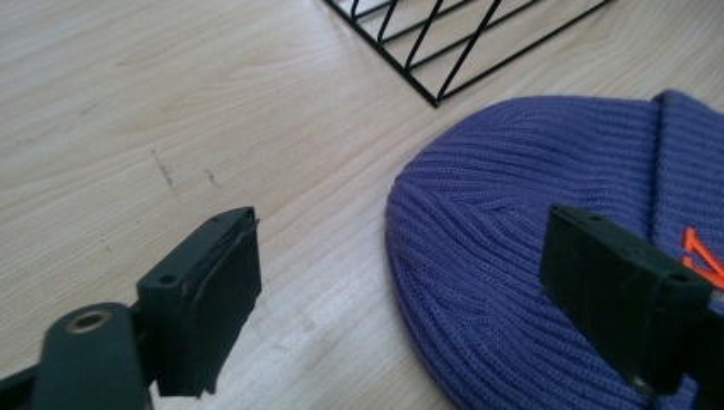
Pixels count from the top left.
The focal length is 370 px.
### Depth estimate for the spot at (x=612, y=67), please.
approximately 25.7 centimetres

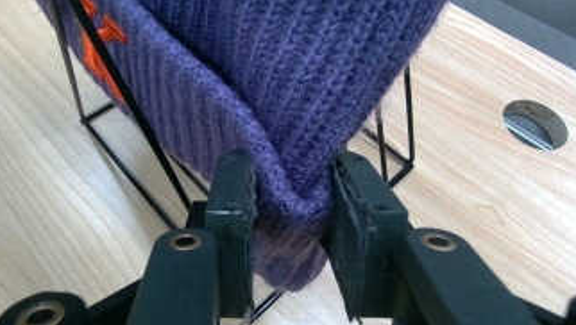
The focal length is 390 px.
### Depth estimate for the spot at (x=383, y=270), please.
approximately 7.0 centimetres

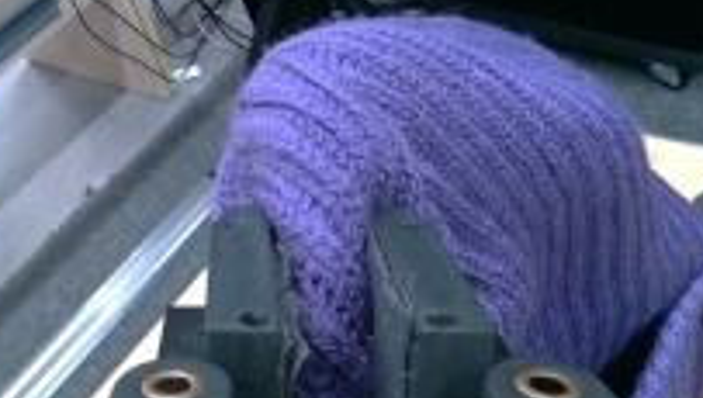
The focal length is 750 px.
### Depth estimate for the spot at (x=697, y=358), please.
approximately 21.4 centimetres

